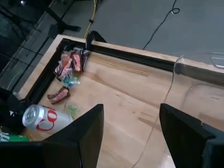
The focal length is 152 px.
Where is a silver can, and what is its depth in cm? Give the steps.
Location: (43, 118)
Edges: (43, 131), (50, 108)
Apparent span = √((50 - 43)² + (131 - 108)²) = 24 px
Real span ≈ 5.8 cm
Depth = focal length · real span / apparent span = 152 · 5.8 / 24 = 36.7 cm
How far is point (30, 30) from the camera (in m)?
3.265
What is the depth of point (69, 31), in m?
2.460
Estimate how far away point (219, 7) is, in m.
1.377
